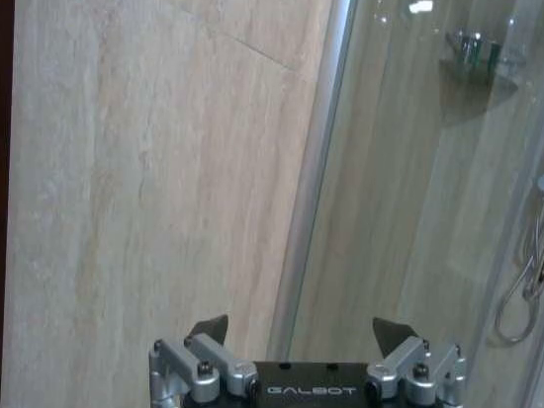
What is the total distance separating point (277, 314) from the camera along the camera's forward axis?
71.1 cm

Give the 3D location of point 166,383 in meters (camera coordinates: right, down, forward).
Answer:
(-0.046, 0.060, 0.142)

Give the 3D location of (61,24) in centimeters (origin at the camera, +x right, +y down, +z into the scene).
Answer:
(-23.2, -14.9, 37.0)

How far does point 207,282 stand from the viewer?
0.579 meters

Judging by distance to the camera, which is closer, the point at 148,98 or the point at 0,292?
the point at 0,292

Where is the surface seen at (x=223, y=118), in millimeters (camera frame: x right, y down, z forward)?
(-79, -105, 533)

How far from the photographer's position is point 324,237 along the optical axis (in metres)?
0.677

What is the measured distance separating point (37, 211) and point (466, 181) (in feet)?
2.013

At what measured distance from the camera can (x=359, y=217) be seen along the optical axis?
63.2 cm

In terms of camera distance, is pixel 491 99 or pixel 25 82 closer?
pixel 25 82

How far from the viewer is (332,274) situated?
663 millimetres

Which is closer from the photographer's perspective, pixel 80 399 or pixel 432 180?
pixel 80 399

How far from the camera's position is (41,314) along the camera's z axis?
414mm

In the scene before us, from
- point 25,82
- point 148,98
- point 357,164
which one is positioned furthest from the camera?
point 357,164

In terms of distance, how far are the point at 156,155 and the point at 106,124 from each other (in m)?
0.073

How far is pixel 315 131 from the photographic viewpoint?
0.672 meters

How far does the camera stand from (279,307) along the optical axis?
0.708m

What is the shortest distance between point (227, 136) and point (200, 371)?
446 millimetres

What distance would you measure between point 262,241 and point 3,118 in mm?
421

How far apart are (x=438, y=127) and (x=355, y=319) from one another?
0.310 m

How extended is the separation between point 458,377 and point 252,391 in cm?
9.3

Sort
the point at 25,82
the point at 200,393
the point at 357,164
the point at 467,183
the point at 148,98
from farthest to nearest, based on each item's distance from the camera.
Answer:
1. the point at 357,164
2. the point at 467,183
3. the point at 148,98
4. the point at 25,82
5. the point at 200,393

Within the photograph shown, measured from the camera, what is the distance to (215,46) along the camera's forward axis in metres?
0.499
